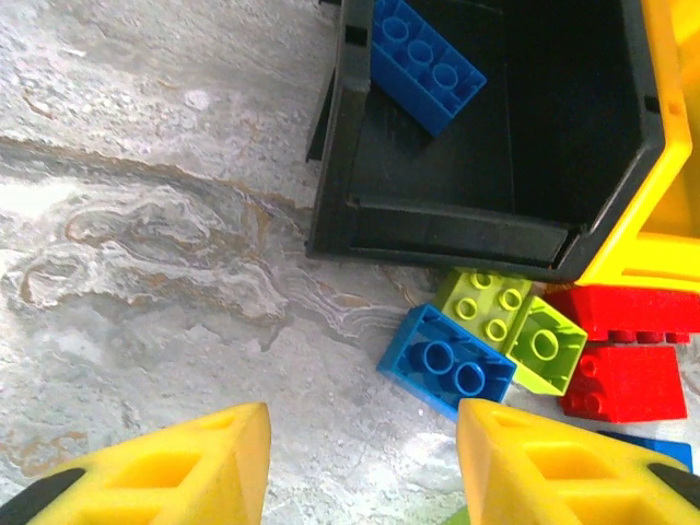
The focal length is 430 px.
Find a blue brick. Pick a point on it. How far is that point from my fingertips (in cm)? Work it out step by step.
Where the fingertips would meet: at (361, 424), depth: about 9.3 cm
Blue brick: at (421, 71), depth: about 20.3 cm
Forward = object depth - fingertip depth = 20.3 - 9.3 = 11.0 cm
Right of the fingertips: about 3.0 cm
Down from the fingertips: about -12.6 cm
Total distance = sqrt(forward^2 + right^2 + down^2) = sqrt(11.0^2 + 3.0^2 + (-12.6)^2) = 17.0 cm
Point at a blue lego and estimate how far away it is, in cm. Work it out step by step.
Pixel: (433, 358)
Edges: (397, 333), (499, 401)
Span in pixels = sqrt((499 - 397)^2 + (401 - 333)^2) = 123 px
Real span: about 5.0 cm
Depth = focal length * real span / span in pixels = 430 * 5.0 / 123 = 17.5 cm
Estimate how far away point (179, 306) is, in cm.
17.2
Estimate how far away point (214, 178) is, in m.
0.19
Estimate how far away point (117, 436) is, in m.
0.16
